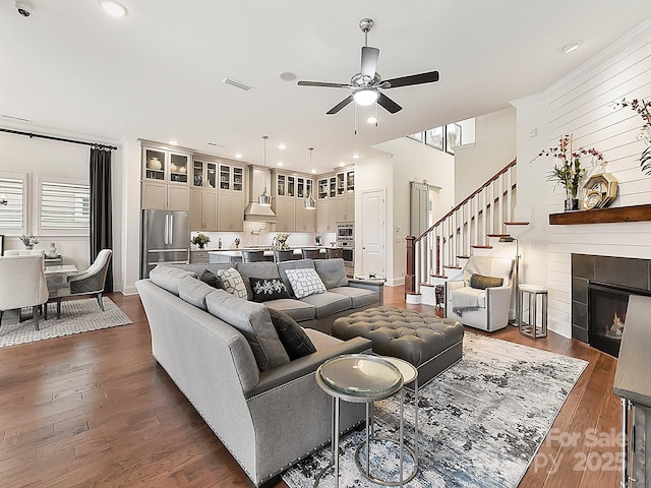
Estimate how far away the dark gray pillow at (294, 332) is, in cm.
170.2
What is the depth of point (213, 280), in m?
2.840
